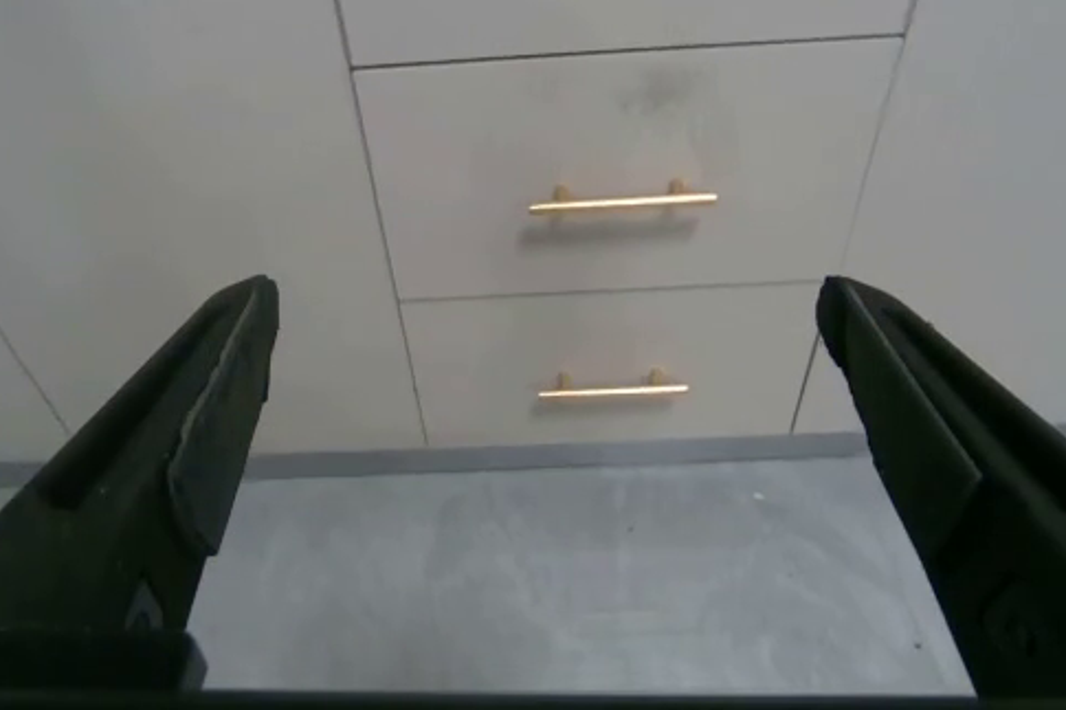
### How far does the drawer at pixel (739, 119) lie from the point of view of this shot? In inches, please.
About 22.9 in

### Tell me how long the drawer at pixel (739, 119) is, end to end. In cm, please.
About 41.7 cm

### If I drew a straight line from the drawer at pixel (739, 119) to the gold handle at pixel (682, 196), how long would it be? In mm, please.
About 77 mm

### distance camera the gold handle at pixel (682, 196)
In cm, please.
About 61.7 cm

